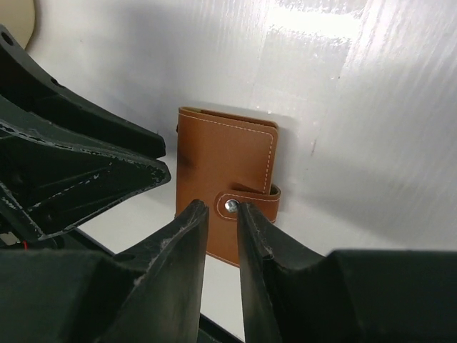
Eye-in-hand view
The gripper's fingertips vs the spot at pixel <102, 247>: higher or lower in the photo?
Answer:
The gripper's fingertips are higher in the photo.
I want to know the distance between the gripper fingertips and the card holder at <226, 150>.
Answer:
Around 4.8 centimeters, I'd say.
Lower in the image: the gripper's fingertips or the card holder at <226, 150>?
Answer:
In the image, the gripper's fingertips appear lower than the card holder at <226, 150>.
